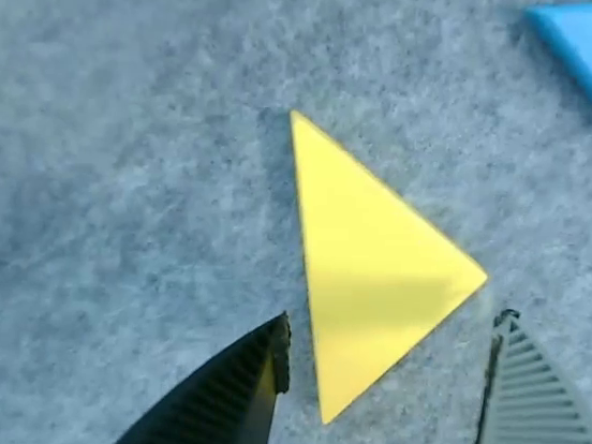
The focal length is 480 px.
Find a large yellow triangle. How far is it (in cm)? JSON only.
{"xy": [387, 276], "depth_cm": 12.8}
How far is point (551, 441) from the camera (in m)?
0.082
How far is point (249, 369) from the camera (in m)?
0.107
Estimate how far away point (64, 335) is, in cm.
13.5
